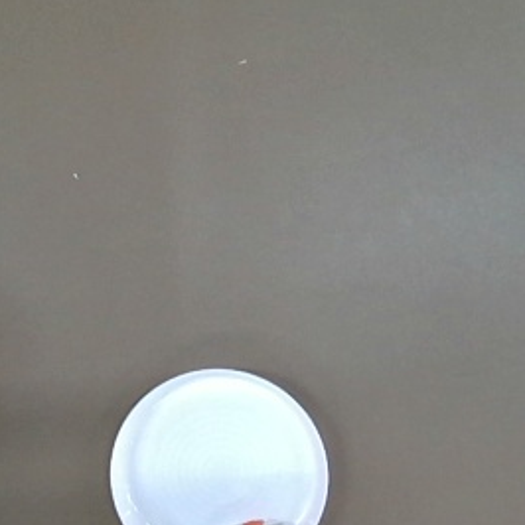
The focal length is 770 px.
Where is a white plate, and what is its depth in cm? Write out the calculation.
Location: (218, 450)
Opposite edges: (111, 476), (326, 476)
Apparent span = 326 − 111 = 215 px
True span ≈ 18.3 cm
Distance from the camera = focal length × true span ÷ apparent span = 770 × 18.3 ÷ 215 = 65.5 cm
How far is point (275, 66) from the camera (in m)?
0.625
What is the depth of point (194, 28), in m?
0.625
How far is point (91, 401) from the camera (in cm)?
66.3
